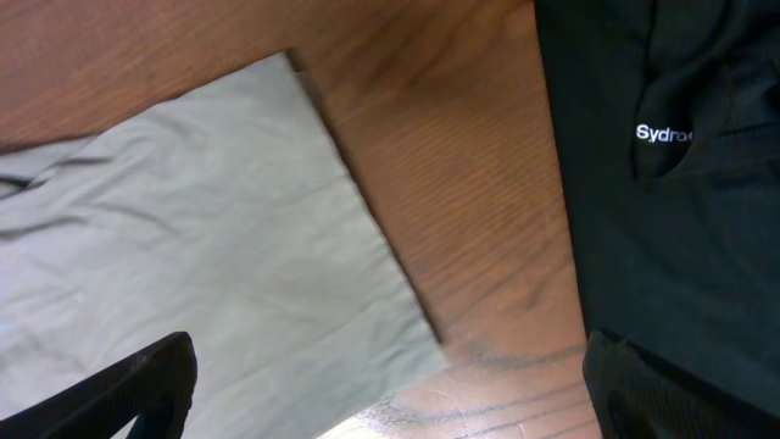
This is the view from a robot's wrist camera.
**Question:** Is the black garment at (670, 183) to the gripper's left or to its right? Reply in plain English.
**Answer:** I'd say right.

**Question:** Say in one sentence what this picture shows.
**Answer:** Seen from above, a pale grey cloth and a black fabric item lie apart on a wooden surface, with a gripper's two dark fingers at the bottom.

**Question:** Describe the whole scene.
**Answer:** A light grey cloth lies on the left of a brown wooden surface, and a black fabric item with some white lettering lies on the right. Bare wood shows between them. Two dark gripper fingers reach in from the bottom corners.

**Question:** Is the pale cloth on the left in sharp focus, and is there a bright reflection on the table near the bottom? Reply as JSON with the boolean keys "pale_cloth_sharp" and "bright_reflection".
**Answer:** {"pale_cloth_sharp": false, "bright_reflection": true}

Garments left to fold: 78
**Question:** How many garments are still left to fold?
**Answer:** There are 78 garments left to fold.

